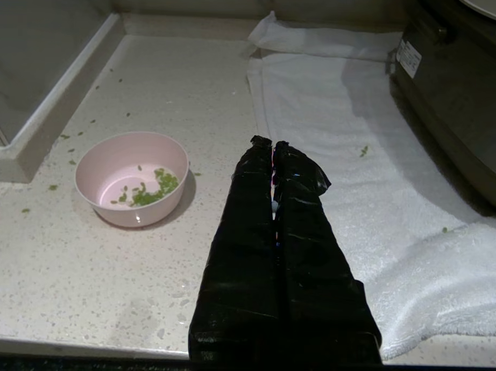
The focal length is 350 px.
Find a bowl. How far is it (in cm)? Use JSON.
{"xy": [126, 166], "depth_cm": 42.3}
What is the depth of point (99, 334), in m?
0.30
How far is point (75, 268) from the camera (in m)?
0.34
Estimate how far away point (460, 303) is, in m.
0.32
